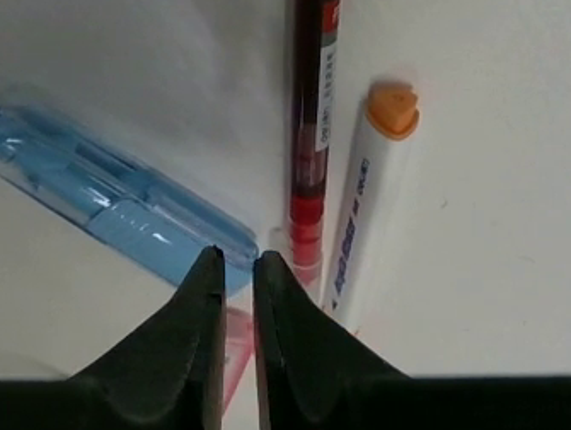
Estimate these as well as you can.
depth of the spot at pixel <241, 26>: 0.146 m
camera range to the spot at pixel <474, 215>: 0.192 m
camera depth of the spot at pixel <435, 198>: 0.187 m
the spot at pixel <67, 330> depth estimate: 0.236 m
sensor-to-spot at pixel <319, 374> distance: 0.081 m
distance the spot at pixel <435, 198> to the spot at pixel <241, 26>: 0.075 m
